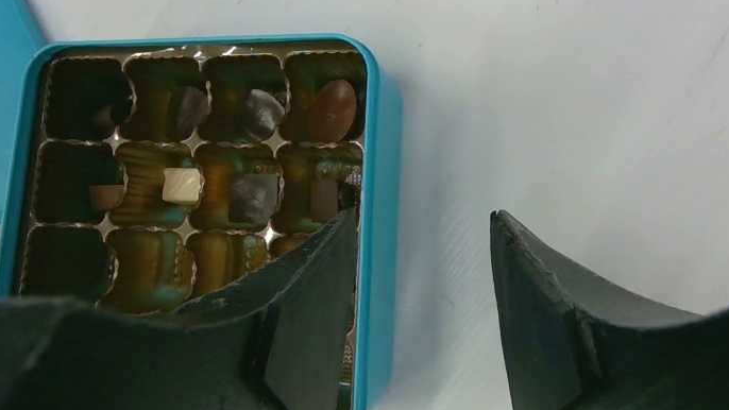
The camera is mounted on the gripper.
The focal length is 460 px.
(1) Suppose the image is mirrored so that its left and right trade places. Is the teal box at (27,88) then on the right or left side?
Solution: right
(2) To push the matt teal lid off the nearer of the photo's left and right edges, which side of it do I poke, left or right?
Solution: right
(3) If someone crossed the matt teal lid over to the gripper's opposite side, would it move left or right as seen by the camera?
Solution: right
